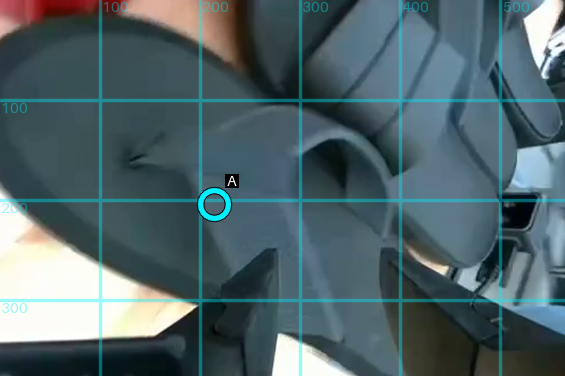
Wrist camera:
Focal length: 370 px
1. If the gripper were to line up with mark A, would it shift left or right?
left
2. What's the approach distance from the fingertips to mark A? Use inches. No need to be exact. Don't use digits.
one inch
